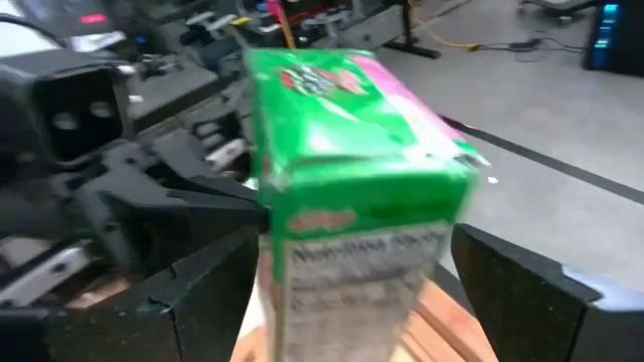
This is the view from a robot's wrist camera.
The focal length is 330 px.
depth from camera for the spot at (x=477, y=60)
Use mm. 2724 millimetres
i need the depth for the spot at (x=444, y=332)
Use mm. 242 millimetres
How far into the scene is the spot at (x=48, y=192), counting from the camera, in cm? 16.2 centimetres
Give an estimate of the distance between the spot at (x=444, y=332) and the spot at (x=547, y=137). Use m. 1.997 metres
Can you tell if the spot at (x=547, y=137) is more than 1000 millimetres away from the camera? yes
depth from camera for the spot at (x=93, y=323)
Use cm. 4.1 centimetres
